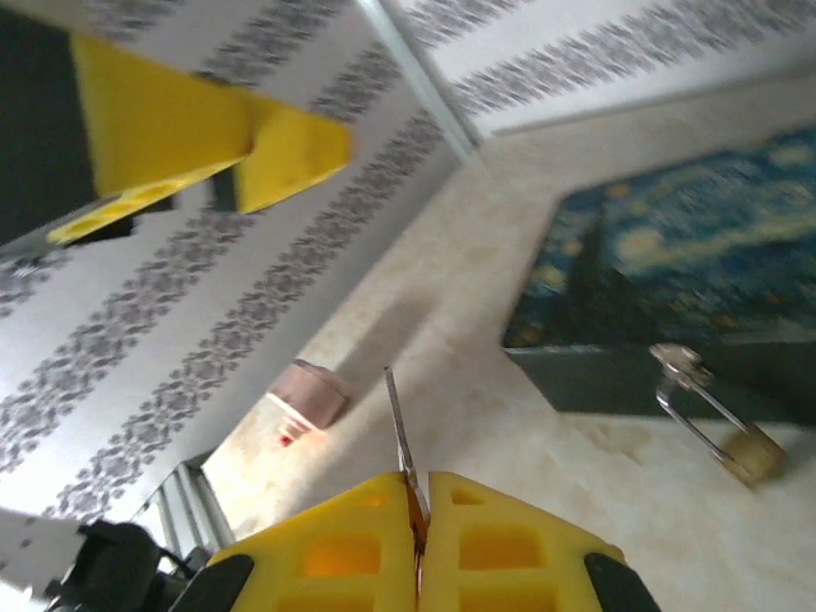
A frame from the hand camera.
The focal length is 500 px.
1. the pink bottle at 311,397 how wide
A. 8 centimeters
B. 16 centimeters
A. 8 centimeters
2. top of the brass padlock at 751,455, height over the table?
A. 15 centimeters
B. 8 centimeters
B. 8 centimeters
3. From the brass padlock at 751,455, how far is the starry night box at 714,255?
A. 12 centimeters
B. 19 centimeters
A. 12 centimeters
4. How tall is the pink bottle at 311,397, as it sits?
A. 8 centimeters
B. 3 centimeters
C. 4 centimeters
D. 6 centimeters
D. 6 centimeters
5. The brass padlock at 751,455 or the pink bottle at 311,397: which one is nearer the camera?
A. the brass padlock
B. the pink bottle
A. the brass padlock
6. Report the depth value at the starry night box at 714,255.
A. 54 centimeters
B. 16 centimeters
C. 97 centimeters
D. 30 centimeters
D. 30 centimeters
